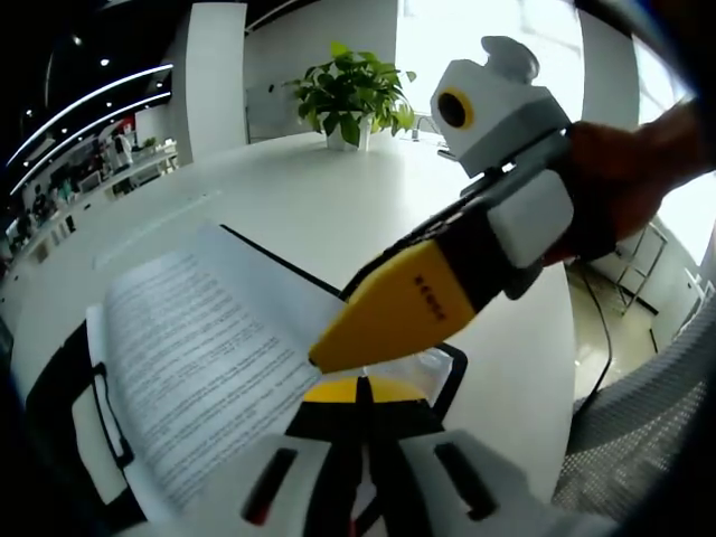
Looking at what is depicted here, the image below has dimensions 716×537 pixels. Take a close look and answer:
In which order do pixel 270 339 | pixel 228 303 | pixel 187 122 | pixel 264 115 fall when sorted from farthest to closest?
pixel 264 115
pixel 187 122
pixel 228 303
pixel 270 339

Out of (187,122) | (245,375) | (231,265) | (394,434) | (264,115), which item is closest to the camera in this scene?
(394,434)

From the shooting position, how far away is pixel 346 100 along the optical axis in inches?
20.61

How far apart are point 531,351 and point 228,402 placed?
0.208 metres

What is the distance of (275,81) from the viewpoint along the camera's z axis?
2198 mm

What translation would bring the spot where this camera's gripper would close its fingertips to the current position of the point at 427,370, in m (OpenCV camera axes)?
(0.034, 0.000, 0.006)

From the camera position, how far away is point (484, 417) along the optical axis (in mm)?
105

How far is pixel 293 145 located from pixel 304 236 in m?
0.702

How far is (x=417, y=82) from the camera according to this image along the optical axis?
1.675 meters

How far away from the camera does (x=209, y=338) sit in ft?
0.433

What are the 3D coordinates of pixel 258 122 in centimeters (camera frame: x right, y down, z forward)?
(-145.6, -207.2, 265.3)

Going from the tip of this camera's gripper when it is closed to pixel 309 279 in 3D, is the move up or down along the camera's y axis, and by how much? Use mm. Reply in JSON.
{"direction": "up", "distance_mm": 49}

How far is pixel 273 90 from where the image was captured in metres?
2.274

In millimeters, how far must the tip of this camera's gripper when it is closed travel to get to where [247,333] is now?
84

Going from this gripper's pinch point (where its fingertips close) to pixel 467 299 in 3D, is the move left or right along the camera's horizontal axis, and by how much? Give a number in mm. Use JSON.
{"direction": "right", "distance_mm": 20}

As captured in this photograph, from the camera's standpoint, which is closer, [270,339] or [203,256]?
[270,339]

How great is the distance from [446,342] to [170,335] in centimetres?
20.1

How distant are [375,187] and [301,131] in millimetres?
2750

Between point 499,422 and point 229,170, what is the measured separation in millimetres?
701

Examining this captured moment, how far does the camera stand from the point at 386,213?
1.004 ft

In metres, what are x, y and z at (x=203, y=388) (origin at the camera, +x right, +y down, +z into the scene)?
(-0.093, 0.071, 0.102)

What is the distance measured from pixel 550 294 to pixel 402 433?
0.226 m

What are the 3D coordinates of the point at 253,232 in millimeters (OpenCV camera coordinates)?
(-130, -44, 261)

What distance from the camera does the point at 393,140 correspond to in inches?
36.27

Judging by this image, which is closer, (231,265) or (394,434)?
(394,434)

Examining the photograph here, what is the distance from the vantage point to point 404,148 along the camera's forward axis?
0.756 m

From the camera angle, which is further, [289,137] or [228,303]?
[289,137]
